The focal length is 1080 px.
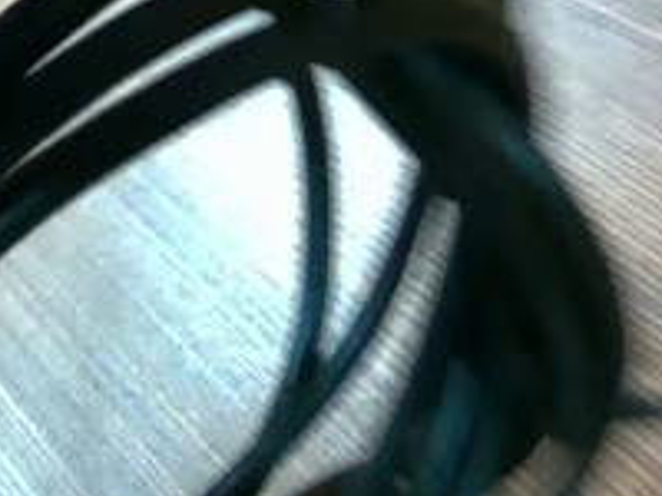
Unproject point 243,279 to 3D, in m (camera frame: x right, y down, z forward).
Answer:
(-0.025, 0.009, 0.300)

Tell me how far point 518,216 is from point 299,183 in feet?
0.601

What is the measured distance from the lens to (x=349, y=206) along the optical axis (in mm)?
297

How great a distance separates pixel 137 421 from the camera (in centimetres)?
29.7

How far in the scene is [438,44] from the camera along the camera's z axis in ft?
0.369

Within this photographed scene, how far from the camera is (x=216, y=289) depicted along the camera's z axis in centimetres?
30.2

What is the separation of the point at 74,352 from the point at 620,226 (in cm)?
14.9

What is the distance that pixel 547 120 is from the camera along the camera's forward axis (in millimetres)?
287

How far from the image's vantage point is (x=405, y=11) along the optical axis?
10.9 cm

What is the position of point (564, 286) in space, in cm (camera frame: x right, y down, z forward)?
(2.5, 0.4, 12.9)

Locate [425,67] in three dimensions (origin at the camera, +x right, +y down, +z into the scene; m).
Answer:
(0.009, -0.018, 0.114)

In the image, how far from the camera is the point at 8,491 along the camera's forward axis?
0.991 ft

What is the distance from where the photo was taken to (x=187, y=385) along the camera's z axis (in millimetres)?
296

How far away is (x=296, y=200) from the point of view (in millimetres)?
302
